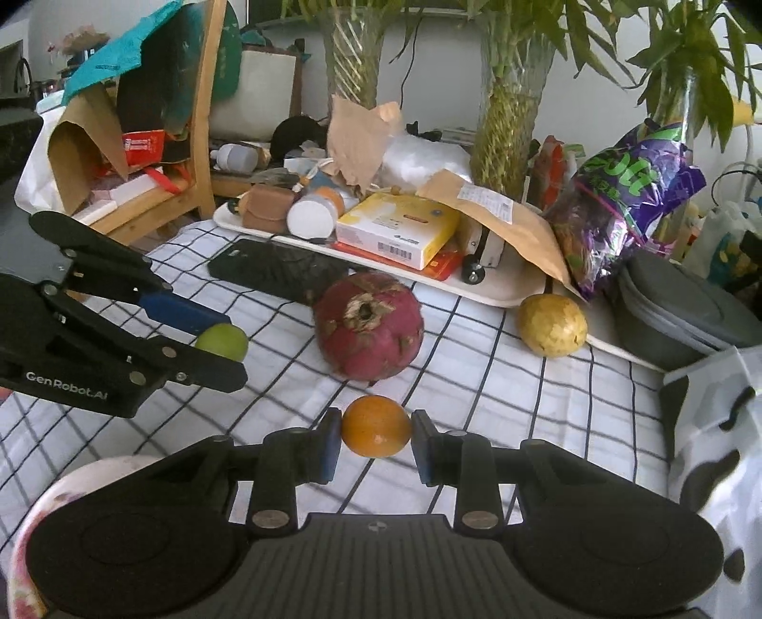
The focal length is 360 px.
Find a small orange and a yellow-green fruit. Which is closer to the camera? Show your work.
Small orange: at (376, 428), depth ≈ 13.5 cm
Yellow-green fruit: at (551, 323), depth ≈ 26.2 cm
Compare the depths: 13.5 < 26.2
Closer: small orange
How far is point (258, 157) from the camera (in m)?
0.821
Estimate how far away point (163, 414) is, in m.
0.227
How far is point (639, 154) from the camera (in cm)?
24.7
